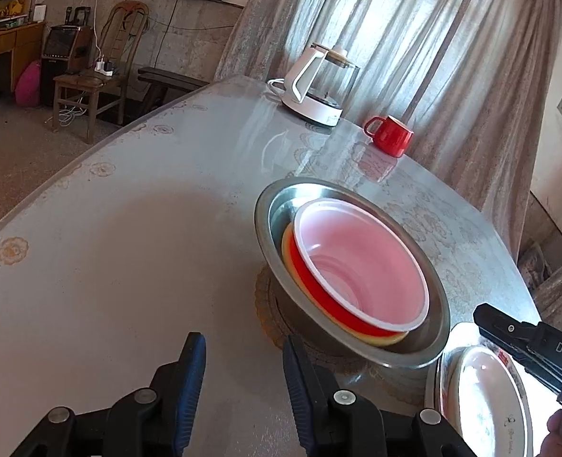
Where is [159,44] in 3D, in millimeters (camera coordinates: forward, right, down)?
(1637, -792, -1331)

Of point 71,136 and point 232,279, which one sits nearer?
point 232,279

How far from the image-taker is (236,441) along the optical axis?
0.124 meters

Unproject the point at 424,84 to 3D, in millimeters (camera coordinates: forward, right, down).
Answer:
(1513, 914, -914)

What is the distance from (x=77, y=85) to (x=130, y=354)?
6.401 ft

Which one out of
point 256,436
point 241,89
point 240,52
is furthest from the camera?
point 240,52

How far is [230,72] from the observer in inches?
65.87

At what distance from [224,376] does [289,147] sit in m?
0.360

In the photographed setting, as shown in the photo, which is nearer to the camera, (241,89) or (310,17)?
(241,89)

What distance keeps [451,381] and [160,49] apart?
7.372ft

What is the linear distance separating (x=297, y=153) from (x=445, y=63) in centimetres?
167.8

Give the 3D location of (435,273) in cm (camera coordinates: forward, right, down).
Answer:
(23.8, 14.2, 3.7)

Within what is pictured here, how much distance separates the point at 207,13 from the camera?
1513 mm

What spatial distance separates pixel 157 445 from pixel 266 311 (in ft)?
0.481

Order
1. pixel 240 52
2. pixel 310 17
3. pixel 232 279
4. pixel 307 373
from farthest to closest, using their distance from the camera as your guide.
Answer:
pixel 240 52 → pixel 310 17 → pixel 232 279 → pixel 307 373

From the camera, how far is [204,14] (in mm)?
1518

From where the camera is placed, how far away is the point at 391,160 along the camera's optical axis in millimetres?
673

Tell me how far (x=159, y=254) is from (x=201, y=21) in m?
2.006

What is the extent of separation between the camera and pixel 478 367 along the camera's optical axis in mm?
216

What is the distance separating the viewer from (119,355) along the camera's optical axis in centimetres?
13.1

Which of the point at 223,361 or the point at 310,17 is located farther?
the point at 310,17

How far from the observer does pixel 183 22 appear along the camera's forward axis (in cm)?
155.0

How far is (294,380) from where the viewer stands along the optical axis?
0.089 metres
